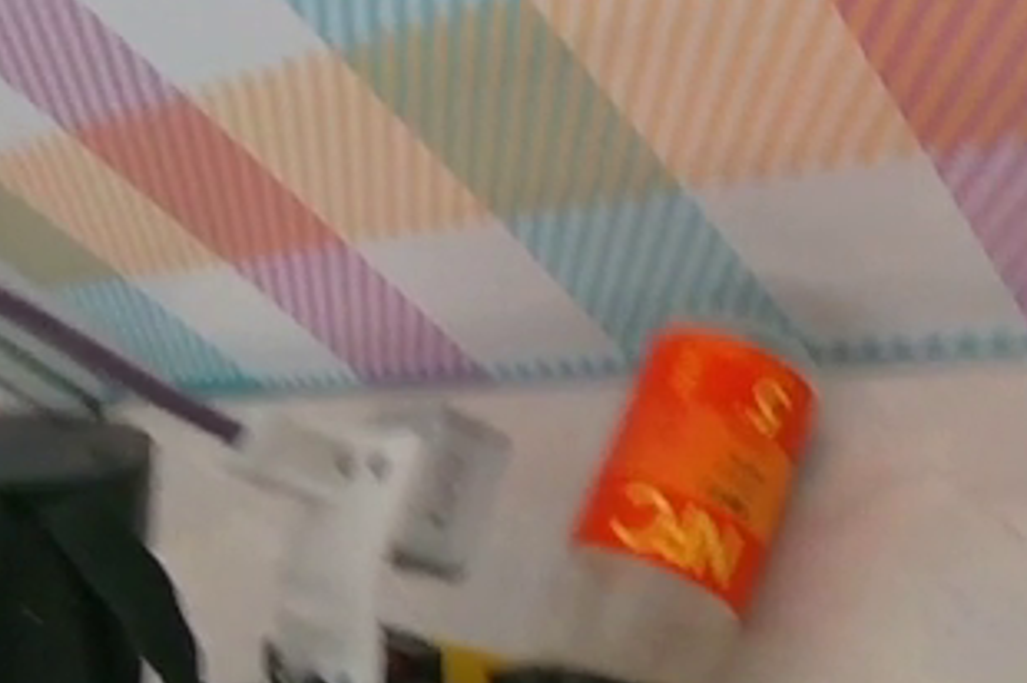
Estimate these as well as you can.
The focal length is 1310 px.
[INFO] gripper opening for the orange label located at (x=694, y=479): 55 mm
